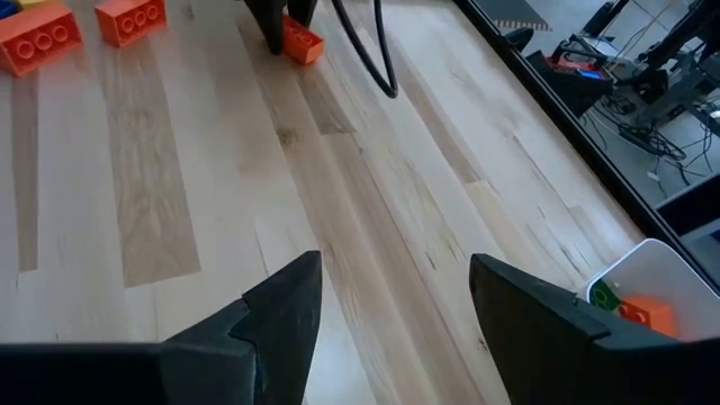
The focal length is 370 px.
the green block seen at (603, 298) lateral displacement relative to the gripper: 0.205 m right
the orange block seen at (38, 33) lateral displacement relative to the gripper: 0.276 m left
end effector advance needed to reach the orange block seen at (38, 33): 0.228 m
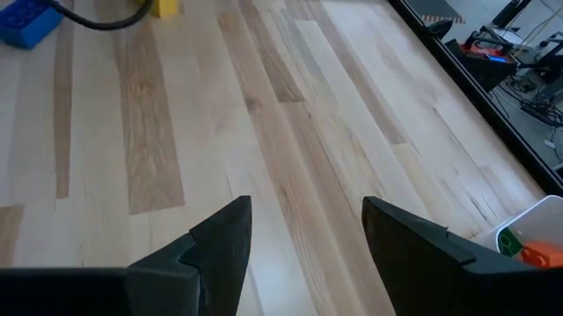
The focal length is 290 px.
the orange block seen at (542, 254) lateral displacement relative to the gripper: 0.252 m right
end effector advance needed to reach the orange block seen at (542, 254): 0.143 m
